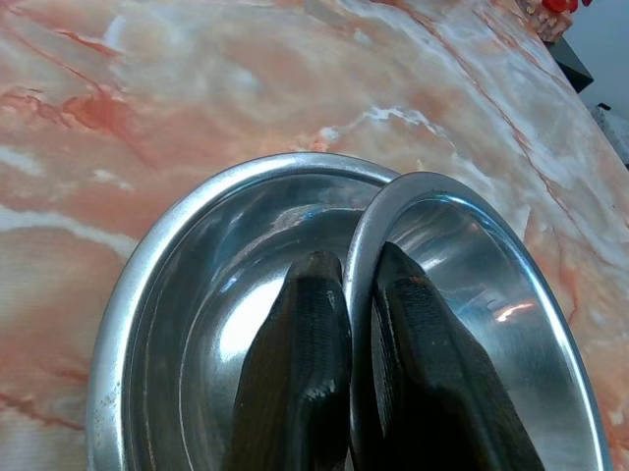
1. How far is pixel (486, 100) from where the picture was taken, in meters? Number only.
0.374
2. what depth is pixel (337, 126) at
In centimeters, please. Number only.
24.7
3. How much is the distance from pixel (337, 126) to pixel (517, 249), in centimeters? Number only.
13.3
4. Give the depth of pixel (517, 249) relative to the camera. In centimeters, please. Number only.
16.3
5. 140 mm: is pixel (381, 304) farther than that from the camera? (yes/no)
no
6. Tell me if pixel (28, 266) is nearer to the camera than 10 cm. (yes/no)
no
